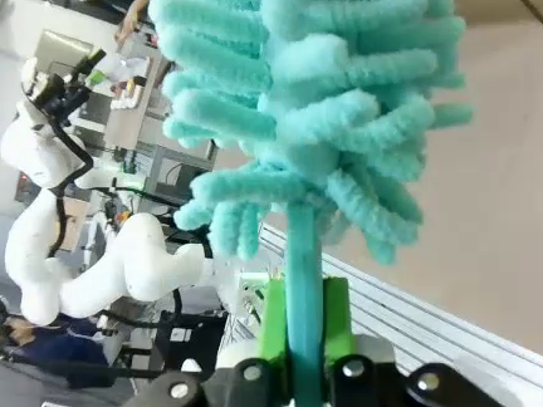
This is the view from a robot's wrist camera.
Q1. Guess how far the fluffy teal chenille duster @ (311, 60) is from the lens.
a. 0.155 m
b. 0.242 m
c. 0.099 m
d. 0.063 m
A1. c. 0.099 m

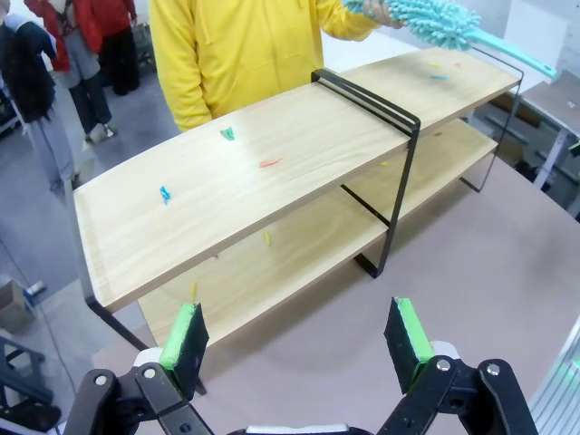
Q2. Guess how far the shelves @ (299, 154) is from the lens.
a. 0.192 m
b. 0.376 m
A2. b. 0.376 m

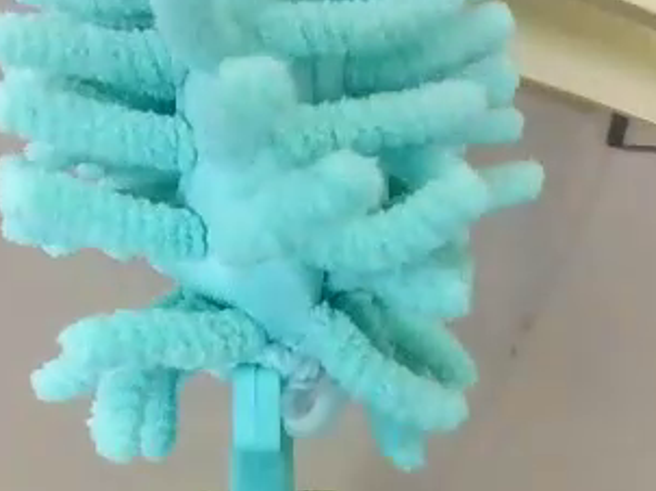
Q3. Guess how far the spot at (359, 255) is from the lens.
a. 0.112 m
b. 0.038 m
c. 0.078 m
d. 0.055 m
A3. a. 0.112 m

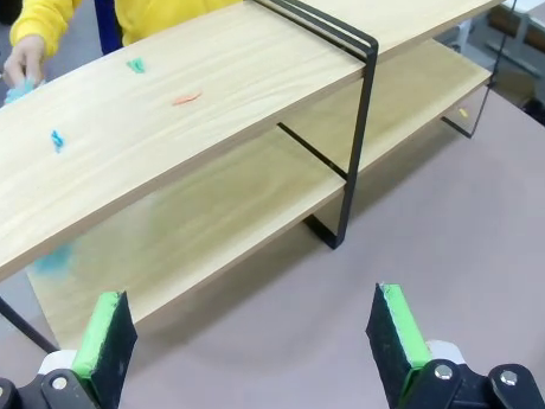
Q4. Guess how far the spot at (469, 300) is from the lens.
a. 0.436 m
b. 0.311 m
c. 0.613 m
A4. c. 0.613 m

